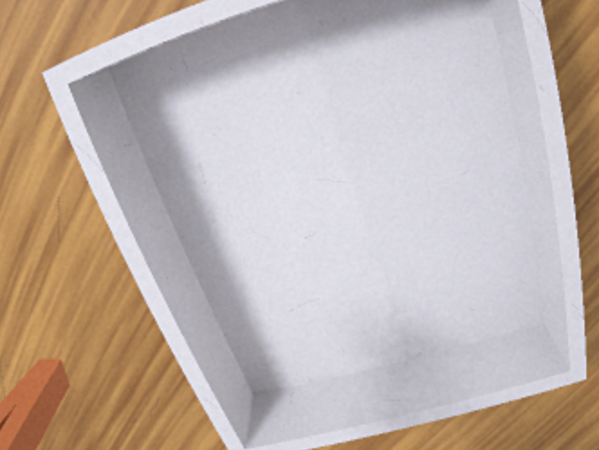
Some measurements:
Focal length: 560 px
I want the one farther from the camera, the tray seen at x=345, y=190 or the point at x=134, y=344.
The point at x=134, y=344
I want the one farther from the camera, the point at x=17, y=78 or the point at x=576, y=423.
The point at x=576, y=423
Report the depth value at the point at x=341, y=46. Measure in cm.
About 15.0 cm
